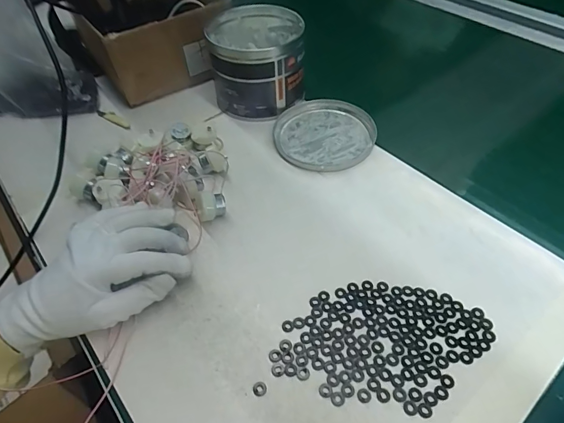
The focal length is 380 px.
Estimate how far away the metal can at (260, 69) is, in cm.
54.3
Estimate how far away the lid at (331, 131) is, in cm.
51.1
